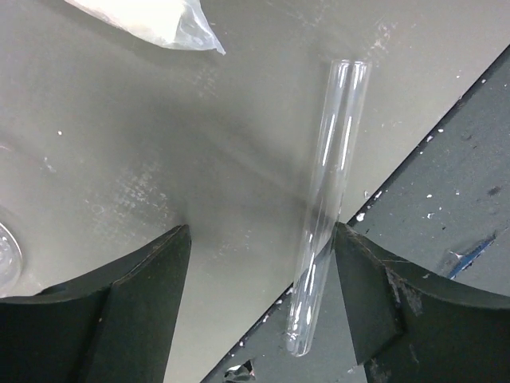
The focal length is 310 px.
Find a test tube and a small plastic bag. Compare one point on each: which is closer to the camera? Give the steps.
Test tube: pixel (347, 81), depth ≈ 12.9 cm
Small plastic bag: pixel (174, 24), depth ≈ 9.4 cm
Compare the depths: 9.4 < 12.9
Answer: small plastic bag
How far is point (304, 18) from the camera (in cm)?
12.0
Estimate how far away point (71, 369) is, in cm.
6.3
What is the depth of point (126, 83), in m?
0.127
